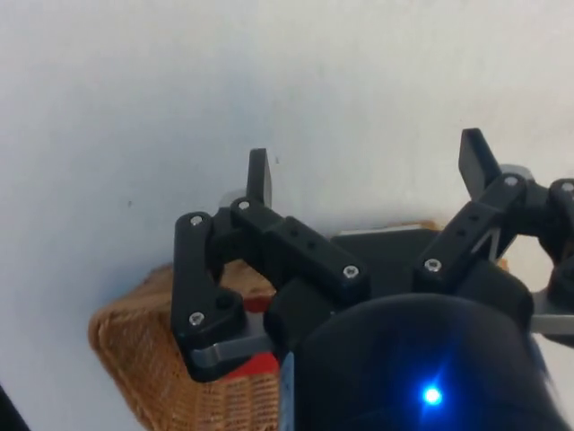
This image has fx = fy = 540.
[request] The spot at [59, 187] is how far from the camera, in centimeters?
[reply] Around 39.5cm.
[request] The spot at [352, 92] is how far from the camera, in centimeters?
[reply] Around 35.9cm.
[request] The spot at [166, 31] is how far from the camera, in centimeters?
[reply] Around 33.3cm.
